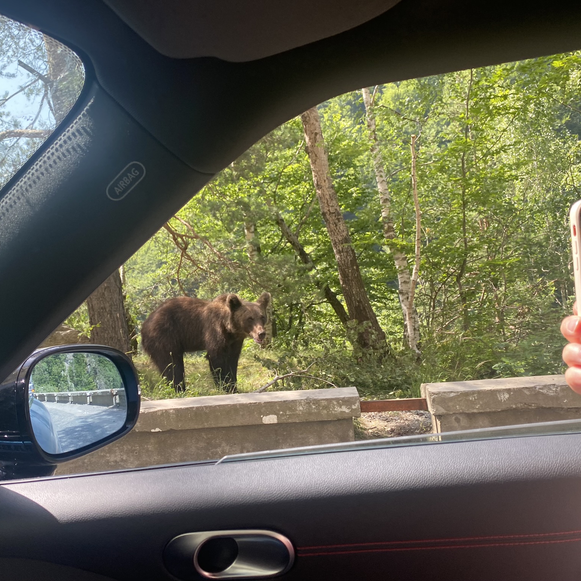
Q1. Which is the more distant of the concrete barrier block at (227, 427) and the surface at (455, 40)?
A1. the concrete barrier block at (227, 427)

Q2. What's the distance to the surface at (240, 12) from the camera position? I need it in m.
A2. about 2.71m

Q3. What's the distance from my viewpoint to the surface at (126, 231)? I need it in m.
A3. about 2.87m

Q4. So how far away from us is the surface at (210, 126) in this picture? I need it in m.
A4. about 2.82m

